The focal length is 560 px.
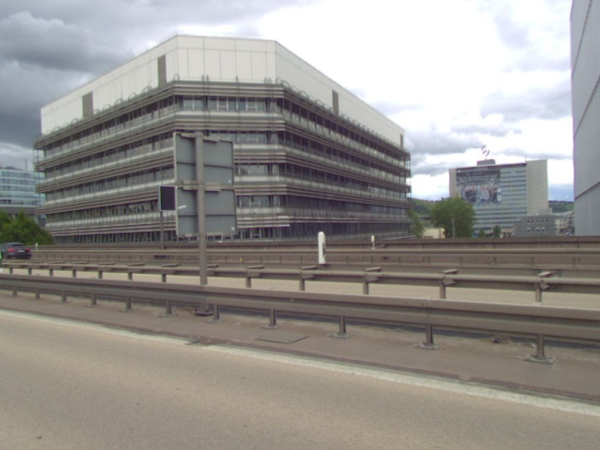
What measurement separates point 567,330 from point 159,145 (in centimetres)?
7473

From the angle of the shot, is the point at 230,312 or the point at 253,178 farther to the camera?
the point at 253,178

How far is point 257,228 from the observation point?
73261 mm

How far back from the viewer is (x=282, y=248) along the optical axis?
2890 centimetres

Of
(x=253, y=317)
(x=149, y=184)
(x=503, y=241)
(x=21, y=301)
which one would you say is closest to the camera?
(x=253, y=317)

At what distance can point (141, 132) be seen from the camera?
258 feet

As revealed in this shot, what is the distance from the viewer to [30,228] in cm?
6827

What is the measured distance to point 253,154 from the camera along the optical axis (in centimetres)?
7495

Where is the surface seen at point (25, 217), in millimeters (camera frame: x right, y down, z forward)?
(-34786, -925, 68851)

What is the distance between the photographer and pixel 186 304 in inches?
436

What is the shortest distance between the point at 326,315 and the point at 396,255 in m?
14.8

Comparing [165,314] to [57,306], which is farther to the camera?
[57,306]

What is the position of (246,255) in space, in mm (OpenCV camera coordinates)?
(-2797, 1514, 28786)

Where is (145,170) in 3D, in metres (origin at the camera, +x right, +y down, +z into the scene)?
(-21.61, -7.30, 76.56)

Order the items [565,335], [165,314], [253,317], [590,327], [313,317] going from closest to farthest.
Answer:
1. [590,327]
2. [565,335]
3. [313,317]
4. [253,317]
5. [165,314]

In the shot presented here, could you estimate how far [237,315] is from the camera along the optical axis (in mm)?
9865

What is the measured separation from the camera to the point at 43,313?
11605 mm

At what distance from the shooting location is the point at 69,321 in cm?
1069

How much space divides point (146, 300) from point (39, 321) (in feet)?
7.14

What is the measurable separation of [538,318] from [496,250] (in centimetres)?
1543

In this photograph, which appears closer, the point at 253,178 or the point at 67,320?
the point at 67,320

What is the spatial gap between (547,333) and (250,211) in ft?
226

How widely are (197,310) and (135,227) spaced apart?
7084 cm
